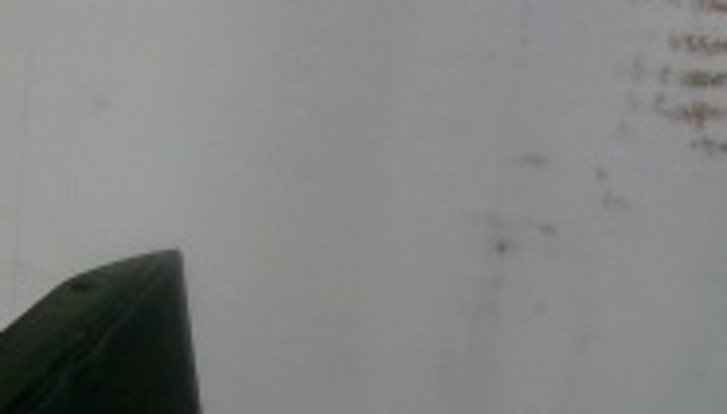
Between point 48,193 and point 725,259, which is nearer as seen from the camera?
point 725,259

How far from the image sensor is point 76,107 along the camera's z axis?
33.1 cm

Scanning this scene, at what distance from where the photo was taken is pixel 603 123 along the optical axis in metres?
0.28

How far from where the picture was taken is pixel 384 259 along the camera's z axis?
0.30 meters

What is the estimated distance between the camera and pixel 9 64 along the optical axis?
33.7 centimetres

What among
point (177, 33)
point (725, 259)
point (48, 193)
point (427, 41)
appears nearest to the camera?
point (725, 259)

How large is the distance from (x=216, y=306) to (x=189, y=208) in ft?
0.12

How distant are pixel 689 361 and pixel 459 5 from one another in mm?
144

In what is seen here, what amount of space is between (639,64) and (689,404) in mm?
117

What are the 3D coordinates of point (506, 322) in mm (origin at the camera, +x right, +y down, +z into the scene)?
(50, 40, 292)

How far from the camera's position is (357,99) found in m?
0.30

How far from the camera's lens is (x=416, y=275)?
0.30 metres

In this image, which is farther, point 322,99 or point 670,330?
point 322,99

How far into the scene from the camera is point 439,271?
11.70 inches

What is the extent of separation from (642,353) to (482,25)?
0.12 metres

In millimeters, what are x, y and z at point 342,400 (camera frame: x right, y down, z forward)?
(-7, 71, 313)

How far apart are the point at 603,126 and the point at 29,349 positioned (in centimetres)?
23.0

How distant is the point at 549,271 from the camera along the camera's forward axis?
28.6 cm

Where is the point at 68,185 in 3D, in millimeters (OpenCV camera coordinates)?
(-109, -8, 335)

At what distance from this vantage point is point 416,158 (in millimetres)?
296

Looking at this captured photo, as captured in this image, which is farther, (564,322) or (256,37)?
(256,37)

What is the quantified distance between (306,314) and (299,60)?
0.09 m

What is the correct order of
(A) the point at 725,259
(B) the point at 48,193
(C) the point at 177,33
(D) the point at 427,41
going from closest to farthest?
(A) the point at 725,259, (D) the point at 427,41, (C) the point at 177,33, (B) the point at 48,193
